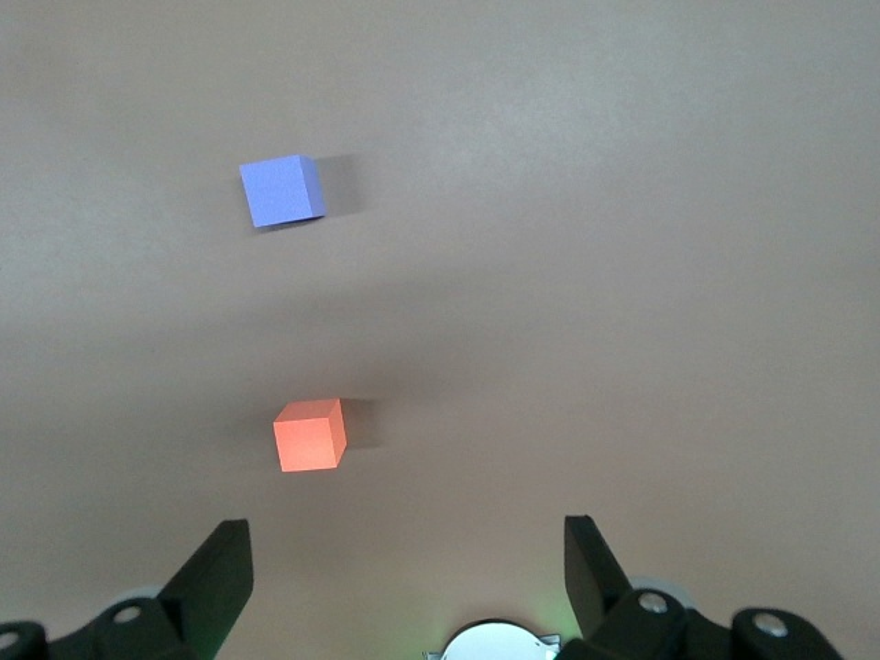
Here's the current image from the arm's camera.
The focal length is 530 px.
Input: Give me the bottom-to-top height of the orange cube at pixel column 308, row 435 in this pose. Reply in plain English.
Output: The orange cube at pixel column 308, row 435 rises 0.059 meters from the table.
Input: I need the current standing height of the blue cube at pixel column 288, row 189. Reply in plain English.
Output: The blue cube at pixel column 288, row 189 rises 0.061 meters from the table.
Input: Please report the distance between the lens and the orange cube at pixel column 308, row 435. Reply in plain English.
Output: The orange cube at pixel column 308, row 435 has a depth from the camera of 0.579 meters.
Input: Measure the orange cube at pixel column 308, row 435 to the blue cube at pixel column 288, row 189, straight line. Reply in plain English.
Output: The straight-line distance between the orange cube at pixel column 308, row 435 and the blue cube at pixel column 288, row 189 is 0.259 meters.
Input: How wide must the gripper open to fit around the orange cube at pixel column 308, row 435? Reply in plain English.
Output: Width-wise, the orange cube at pixel column 308, row 435 comes in at 0.075 meters.
